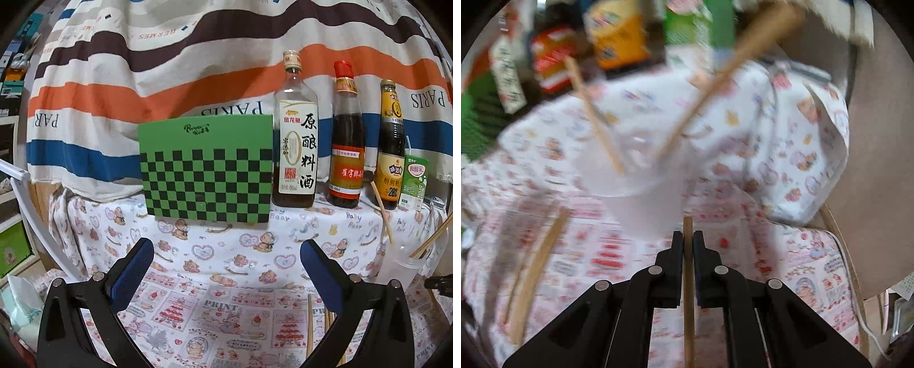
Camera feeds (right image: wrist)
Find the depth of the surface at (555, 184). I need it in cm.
~24.1 cm
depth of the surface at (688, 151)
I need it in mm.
~205 mm
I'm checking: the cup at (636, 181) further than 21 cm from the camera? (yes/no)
no
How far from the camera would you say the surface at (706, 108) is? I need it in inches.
~6.5 in
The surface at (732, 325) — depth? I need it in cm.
~4.4 cm
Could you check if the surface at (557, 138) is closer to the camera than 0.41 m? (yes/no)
yes
